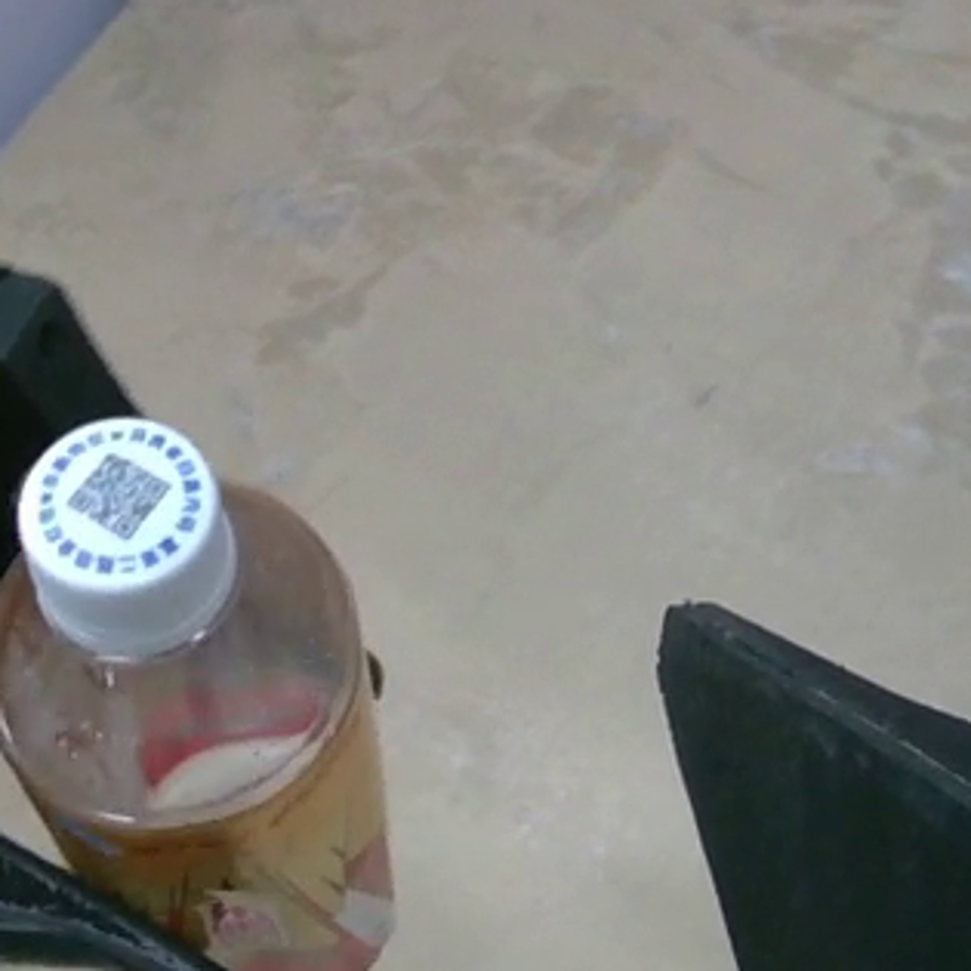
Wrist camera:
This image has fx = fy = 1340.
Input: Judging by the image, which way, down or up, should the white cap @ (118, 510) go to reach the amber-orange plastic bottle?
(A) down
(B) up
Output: (A) down
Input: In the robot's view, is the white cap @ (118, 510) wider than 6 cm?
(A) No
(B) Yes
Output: (A) No
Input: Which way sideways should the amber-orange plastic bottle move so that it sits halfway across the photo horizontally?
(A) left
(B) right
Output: (B) right
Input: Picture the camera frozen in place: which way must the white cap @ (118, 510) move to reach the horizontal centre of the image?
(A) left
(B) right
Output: (B) right
